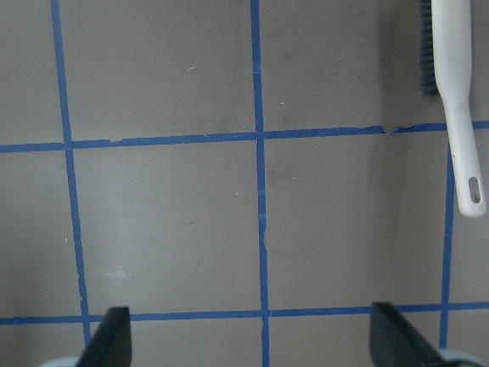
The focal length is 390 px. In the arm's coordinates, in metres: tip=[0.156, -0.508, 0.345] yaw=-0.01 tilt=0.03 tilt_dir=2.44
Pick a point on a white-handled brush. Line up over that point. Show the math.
White-handled brush: pixel (446, 42)
Where the gripper would land: (237, 194)
Gap right in the image ≈ 0.225 m
Gap up in the image ≈ 0.168 m
Image right, in the arm's axes = (cos(yaw), sin(yaw)) = (cos(-0.01), sin(-0.01)) = (1.000, -0.010)
Image up, in the arm's axes = (-sin(yaw), cos(yaw)) = (0.010, 1.000)
Move = gap right × image right + gap up × image up = 0.225 × (1.000, -0.010) + 0.168 × (0.010, 1.000) = (0.227, 0.166) m
Goal = tip + move = (0.156, -0.508) + (0.227, 0.166) = (0.383, -0.342) m
Distance to move = √(0.227² + 0.166²) = 0.281 m
Lined up already (within 0.02 m)? 0.281 ≥ 0.02, so no
